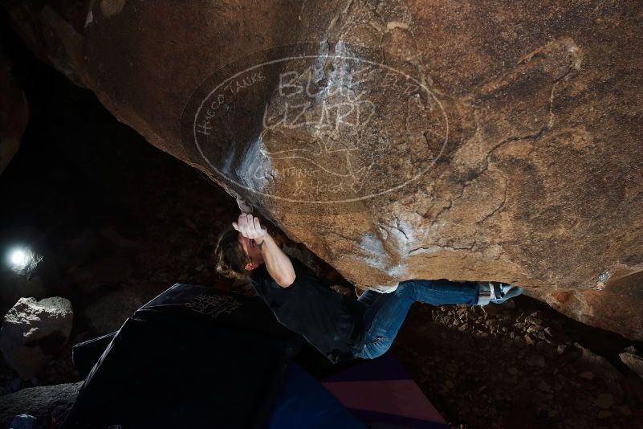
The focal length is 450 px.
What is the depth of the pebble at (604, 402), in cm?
218.0
